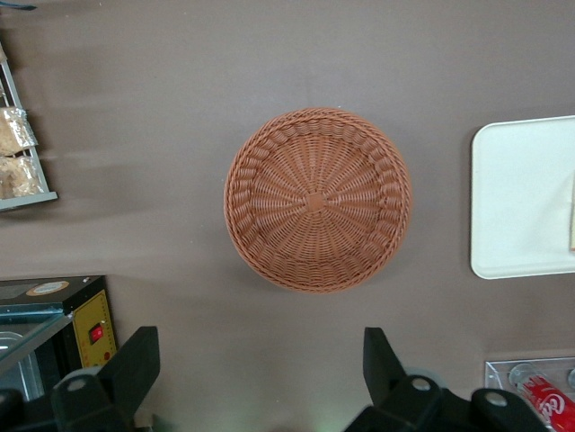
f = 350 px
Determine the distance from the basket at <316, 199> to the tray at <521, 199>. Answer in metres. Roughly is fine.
0.35 m
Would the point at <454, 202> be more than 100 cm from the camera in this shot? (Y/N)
N
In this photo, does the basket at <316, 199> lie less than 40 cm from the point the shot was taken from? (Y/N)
N
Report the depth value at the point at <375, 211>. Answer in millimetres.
583 mm
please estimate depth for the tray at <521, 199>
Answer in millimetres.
584 mm
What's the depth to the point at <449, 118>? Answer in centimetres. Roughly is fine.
56 cm
